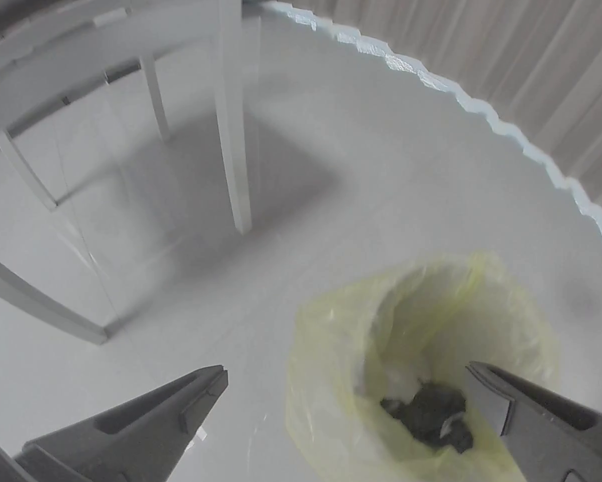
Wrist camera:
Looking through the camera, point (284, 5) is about 141.1 cm away.
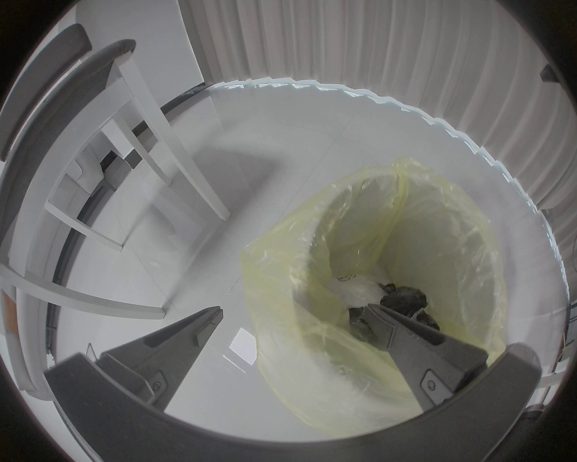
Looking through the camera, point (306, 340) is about 8.6 cm away.
